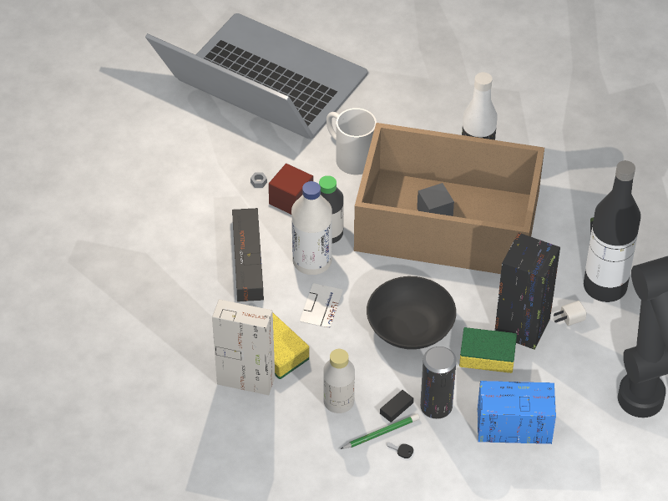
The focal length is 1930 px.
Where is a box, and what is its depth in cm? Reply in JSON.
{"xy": [244, 346], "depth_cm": 308.6}
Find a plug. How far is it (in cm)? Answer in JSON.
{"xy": [572, 313], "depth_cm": 324.9}
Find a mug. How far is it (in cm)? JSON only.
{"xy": [352, 138], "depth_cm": 341.3}
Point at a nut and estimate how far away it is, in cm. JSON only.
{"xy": [258, 177], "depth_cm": 347.5}
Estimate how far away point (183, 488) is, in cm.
305.7
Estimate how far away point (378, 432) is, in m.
3.115
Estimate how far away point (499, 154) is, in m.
3.389
